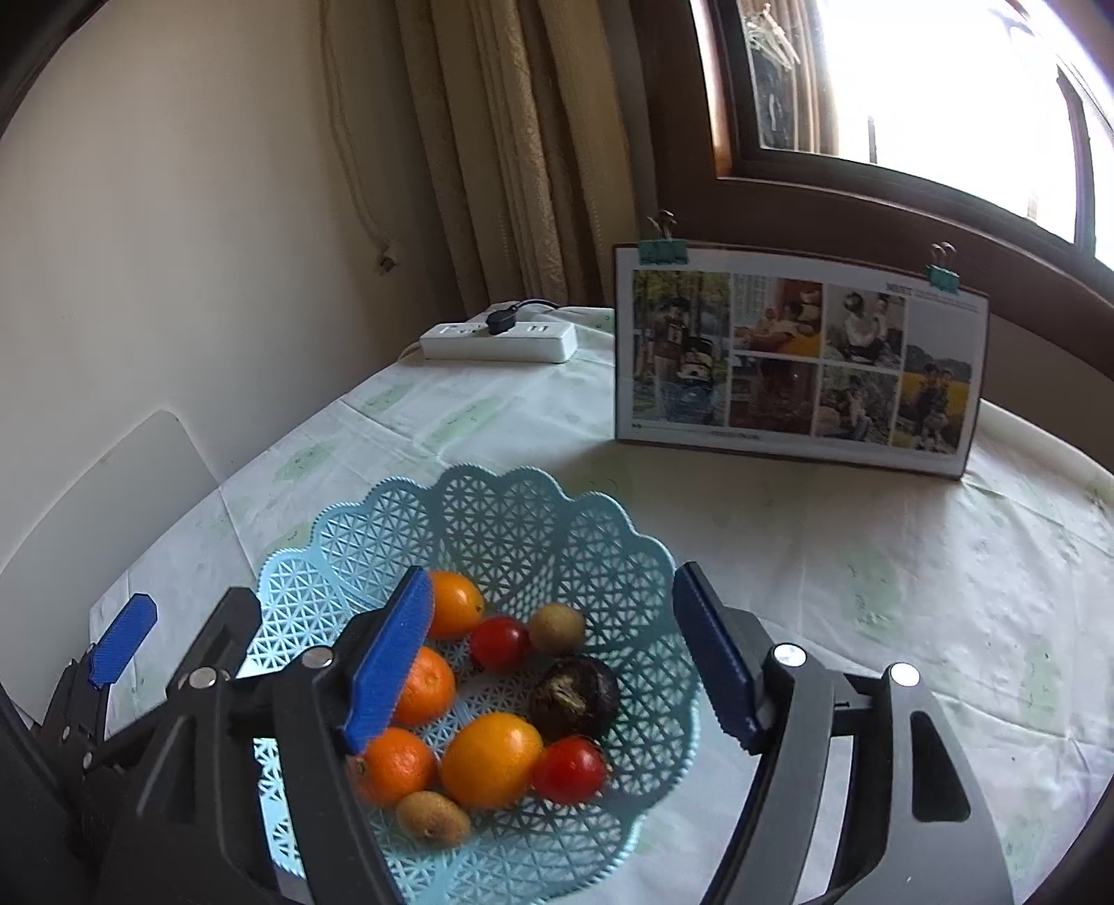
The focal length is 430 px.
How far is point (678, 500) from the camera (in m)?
0.266
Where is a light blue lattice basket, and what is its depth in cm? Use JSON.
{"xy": [531, 545], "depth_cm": 22.1}
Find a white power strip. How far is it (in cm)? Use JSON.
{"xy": [531, 340], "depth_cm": 43.5}
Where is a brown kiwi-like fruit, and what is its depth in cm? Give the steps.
Location: (558, 633)
Edge pixels: (528, 629), (585, 629)
Apparent span = 585 - 528 = 57 px
Physical span ~ 2.5 cm
Depth = focal length * physical span / apparent span = 430 * 2.5 / 57 = 18.9 cm
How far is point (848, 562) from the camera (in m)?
0.202
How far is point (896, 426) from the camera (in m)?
0.234
